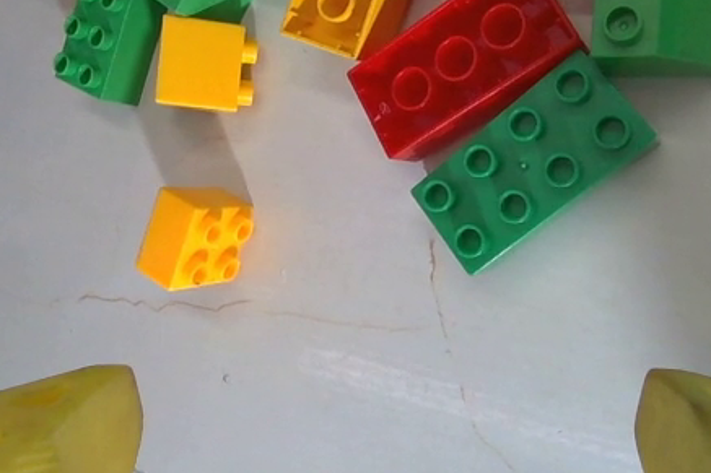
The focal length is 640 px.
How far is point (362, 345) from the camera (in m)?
0.220
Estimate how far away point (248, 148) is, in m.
0.245
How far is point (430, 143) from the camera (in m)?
0.193
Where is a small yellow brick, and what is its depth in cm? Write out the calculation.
Pixel: (196, 236)
Edge pixels: (148, 224), (242, 255)
Size in pixels = sqrt((242 - 148)^2 + (255 - 224)^2) = 99 px
Actual size ≈ 3.7 cm
Depth = focal length * actual size / size in pixels = 640 * 3.7 / 99 = 23.9 cm
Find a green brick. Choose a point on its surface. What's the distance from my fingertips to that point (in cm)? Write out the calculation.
Where the fingertips would meet: at (390, 399), depth ≈ 9.4 cm
Green brick: at (536, 166), depth ≈ 17.5 cm
Forward = object depth - fingertip depth = 17.5 - 9.4 = 8.1 cm
Right of the fingertips ≈ 4.1 cm
Down from the fingertips ≈ -3.5 cm
Distance = sqrt(forward^2 + right^2 + down^2) = sqrt(8.1^2 + 4.1^2 + (-3.5)^2) = 9.7 cm
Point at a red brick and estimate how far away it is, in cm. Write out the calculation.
Pixel: (466, 54)
Edge pixels: (428, 13), (500, 111)
Size in pixels = sqrt((500 - 428)^2 + (111 - 13)^2) = 122 px
Actual size ≈ 3.6 cm
Depth = focal length * actual size / size in pixels = 640 * 3.6 / 122 = 18.9 cm
